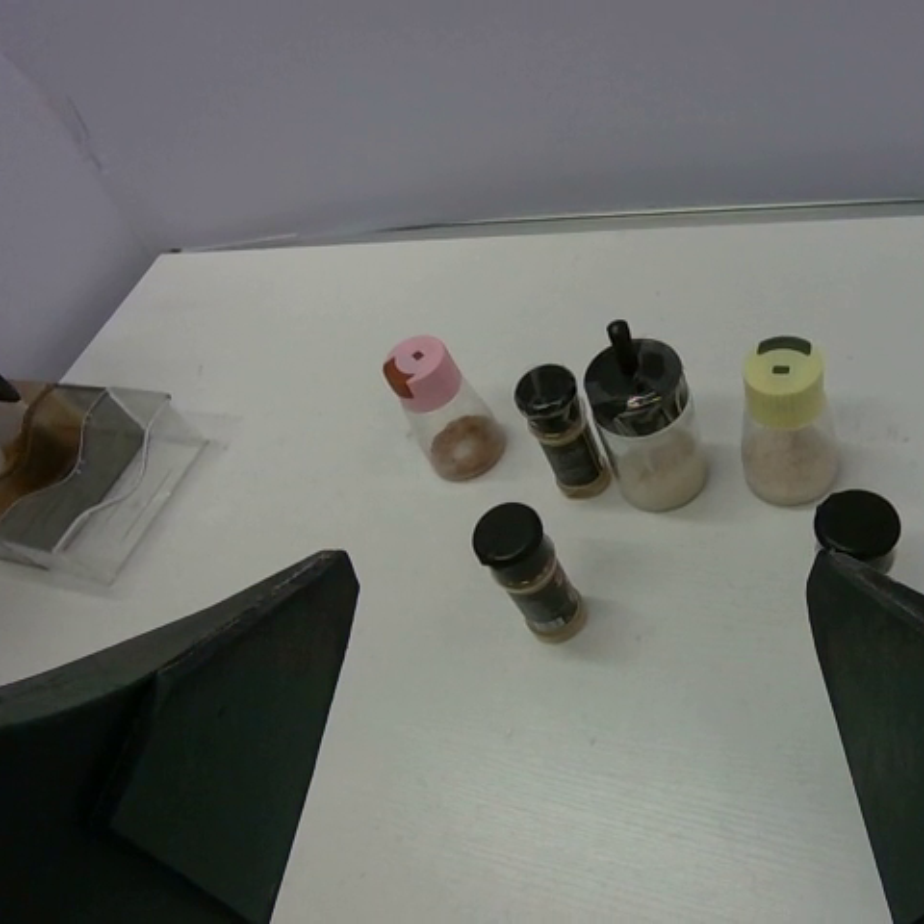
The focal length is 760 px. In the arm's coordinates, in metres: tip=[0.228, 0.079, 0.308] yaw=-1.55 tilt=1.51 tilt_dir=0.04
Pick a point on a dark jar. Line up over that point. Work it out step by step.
Dark jar: at (513, 547)
Where the gripper would land: (736, 856)
Offset right in the picture ≈ -0.093 m
Offset up in the picture ≈ 0.138 m
Picture right, in the arm's axes = (cos(yaw), sin(yaw)) = (cos(-1.55), sin(-1.55)) = (0.021, -1.000)
Picture up, in the arm's axes = (-sin(yaw), cos(yaw)) = (1.000, 0.021)
Move = offset right · picture right + offset up · picture up = -0.093 · (0.021, -1.000) + 0.138 · (1.000, 0.021) = (0.136, 0.096) m
Goal = tip + move = (0.228, 0.079) + (0.136, 0.096) = (0.364, 0.175) m
Distance to move = √(0.136² + 0.096²) = 0.166 m
Lined up to begin with (within 0.02 m)? 0.166 ≥ 0.02, so no
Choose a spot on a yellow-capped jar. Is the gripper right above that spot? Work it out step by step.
Yellow-capped jar: at (790, 451)
Where the gripper would land: (736, 856)
Offset right in the picture ≈ 0.063 m
Offset up in the picture ≈ 0.214 m
Picture right, in the arm's axes = (cos(yaw), sin(yaw)) = (cos(-1.55), sin(-1.55)) = (0.021, -1.000)
Picture up, in the arm's axes = (-sin(yaw), cos(yaw)) = (1.000, 0.021)
Move = offset right · picture right + offset up · picture up = 0.063 · (0.021, -1.000) + 0.214 · (1.000, 0.021) = (0.215, -0.059) m
Goal = tip + move = (0.228, 0.079) + (0.215, -0.059) = (0.443, 0.020) m
Distance to move = √(0.215² + (-0.059)²) = 0.223 m
Lined up (within 0.02 m)? 0.223 ≥ 0.02, so no
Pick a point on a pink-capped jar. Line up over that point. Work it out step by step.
Pink-capped jar: at (461, 437)
Where the gripper would land: (736, 856)
Offset right in the picture ≈ -0.164 m
Offset up in the picture ≈ 0.279 m
Picture right, in the arm's axes = (cos(yaw), sin(yaw)) = (cos(-1.55), sin(-1.55)) = (0.021, -1.000)
Picture up, in the arm's axes = (-sin(yaw), cos(yaw)) = (1.000, 0.021)
Move = offset right · picture right + offset up · picture up = -0.164 · (0.021, -1.000) + 0.279 · (1.000, 0.021) = (0.276, 0.170) m
Goal = tip + move = (0.228, 0.079) + (0.276, 0.170) = (0.504, 0.249) m
Distance to move = √(0.276² + 0.170²) = 0.324 m
Lined up to begin with (within 0.02 m)? 0.324 ≥ 0.02, so no
